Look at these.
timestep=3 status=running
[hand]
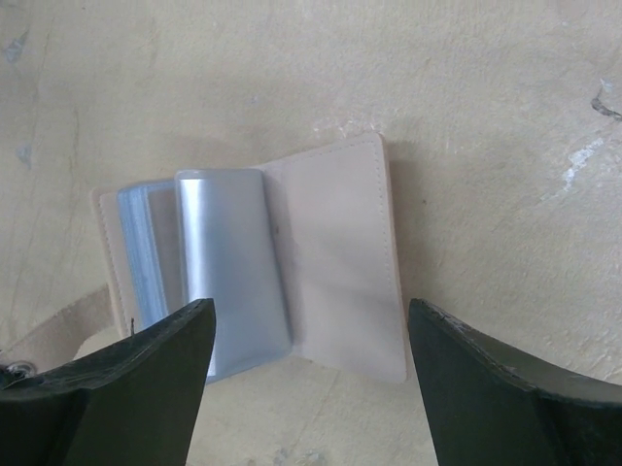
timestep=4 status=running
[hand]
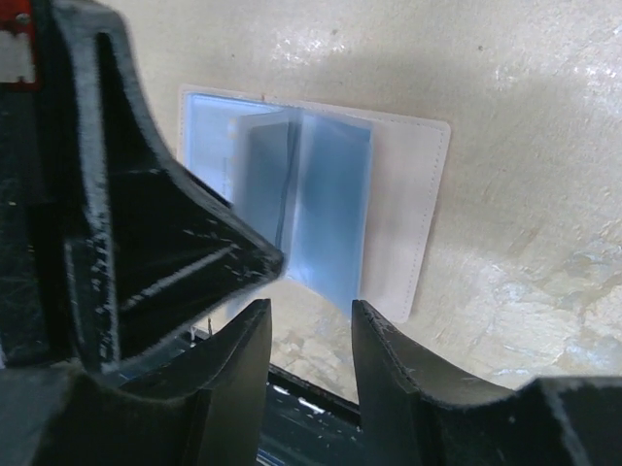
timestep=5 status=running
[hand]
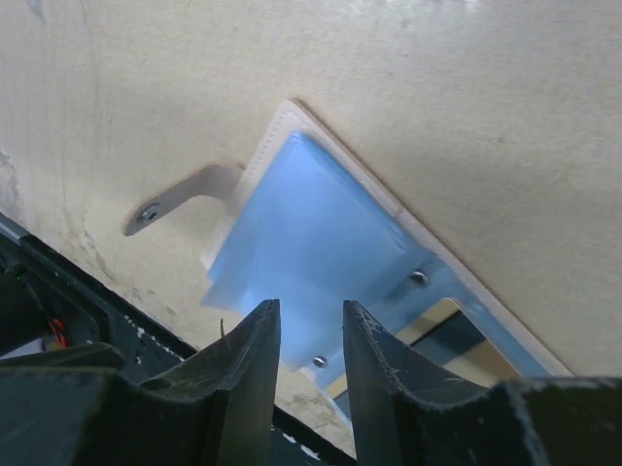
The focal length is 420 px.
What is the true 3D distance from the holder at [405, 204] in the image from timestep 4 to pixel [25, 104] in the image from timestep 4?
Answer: My estimate is 16.1 cm.
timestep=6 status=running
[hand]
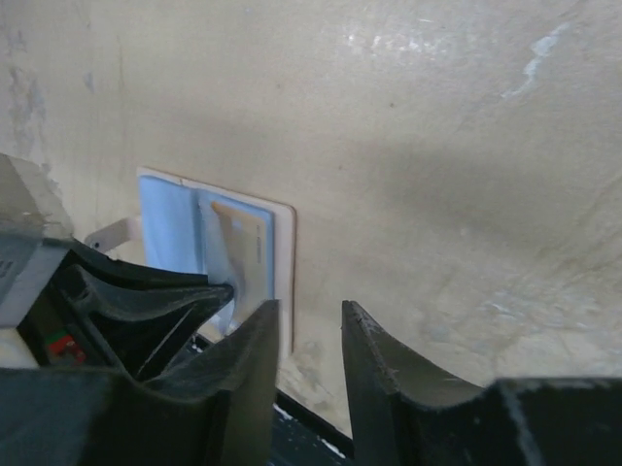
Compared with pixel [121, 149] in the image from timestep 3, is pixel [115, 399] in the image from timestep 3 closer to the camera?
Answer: yes
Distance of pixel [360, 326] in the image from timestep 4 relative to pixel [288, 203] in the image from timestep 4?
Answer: Just about 12.7 cm.
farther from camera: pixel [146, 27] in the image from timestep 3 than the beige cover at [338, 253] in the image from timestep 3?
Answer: yes
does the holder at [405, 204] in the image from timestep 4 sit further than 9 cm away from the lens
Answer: yes
